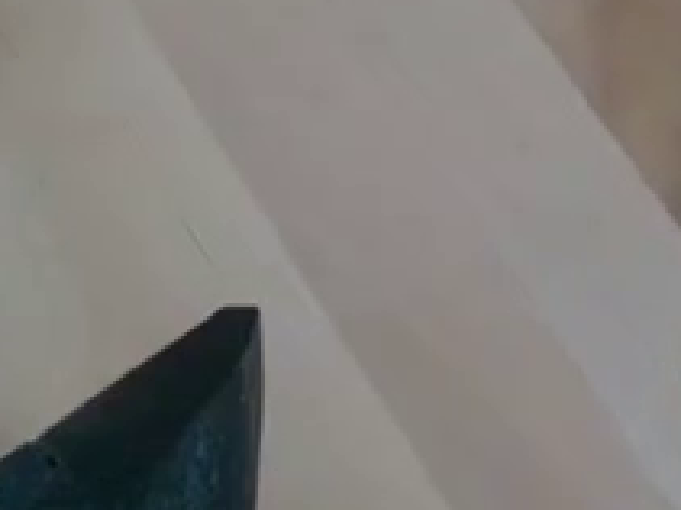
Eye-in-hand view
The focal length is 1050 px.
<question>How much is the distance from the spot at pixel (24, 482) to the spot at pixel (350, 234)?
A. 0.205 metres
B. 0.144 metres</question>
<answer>A</answer>
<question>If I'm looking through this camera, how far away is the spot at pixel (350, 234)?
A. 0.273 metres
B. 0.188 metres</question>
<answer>A</answer>
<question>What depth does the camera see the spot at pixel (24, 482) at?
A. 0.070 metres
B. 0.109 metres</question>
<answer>A</answer>
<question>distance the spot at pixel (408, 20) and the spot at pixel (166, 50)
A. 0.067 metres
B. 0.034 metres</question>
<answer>A</answer>
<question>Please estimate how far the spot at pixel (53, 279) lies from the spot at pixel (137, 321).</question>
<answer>0.023 metres</answer>
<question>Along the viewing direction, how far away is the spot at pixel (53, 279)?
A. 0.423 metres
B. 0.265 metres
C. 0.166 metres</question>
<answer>B</answer>
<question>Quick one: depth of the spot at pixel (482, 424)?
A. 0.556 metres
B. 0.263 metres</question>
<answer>B</answer>
